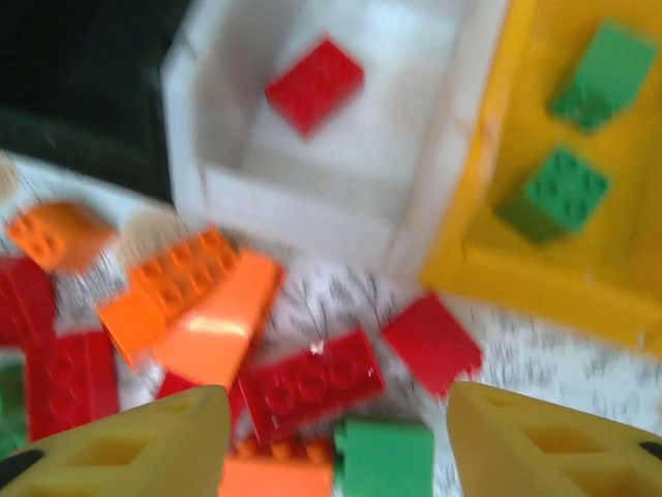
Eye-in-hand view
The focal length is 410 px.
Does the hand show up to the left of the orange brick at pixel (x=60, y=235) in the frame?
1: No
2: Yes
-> 1
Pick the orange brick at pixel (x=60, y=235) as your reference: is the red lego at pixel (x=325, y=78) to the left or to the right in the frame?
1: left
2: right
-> 2
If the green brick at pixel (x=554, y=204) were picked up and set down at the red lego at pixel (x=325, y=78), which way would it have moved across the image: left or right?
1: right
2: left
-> 2
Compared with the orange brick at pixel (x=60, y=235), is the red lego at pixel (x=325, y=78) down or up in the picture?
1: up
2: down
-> 1
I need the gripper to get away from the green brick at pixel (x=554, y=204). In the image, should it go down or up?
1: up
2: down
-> 2
